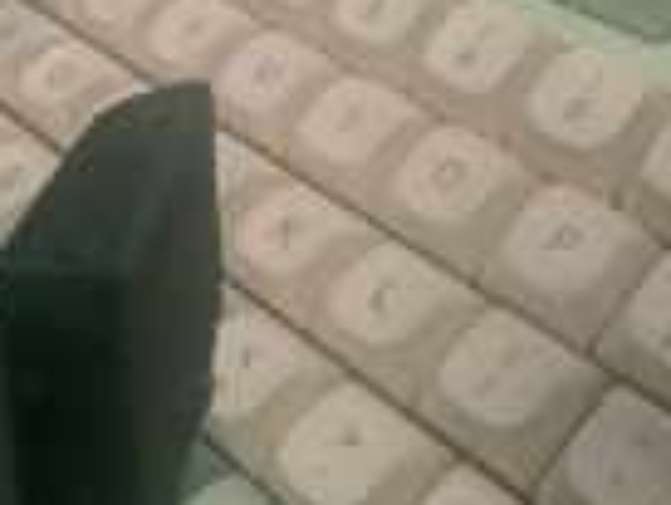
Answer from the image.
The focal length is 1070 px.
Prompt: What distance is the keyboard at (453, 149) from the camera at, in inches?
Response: about 5.8 inches

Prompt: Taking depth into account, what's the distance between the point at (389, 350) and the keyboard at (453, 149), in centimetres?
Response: about 3.1 centimetres

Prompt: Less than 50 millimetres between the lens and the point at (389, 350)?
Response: no

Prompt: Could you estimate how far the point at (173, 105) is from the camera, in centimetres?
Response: about 9.8 centimetres

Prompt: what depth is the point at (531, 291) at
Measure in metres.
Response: about 0.135 metres

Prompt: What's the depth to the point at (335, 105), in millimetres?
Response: about 158 millimetres

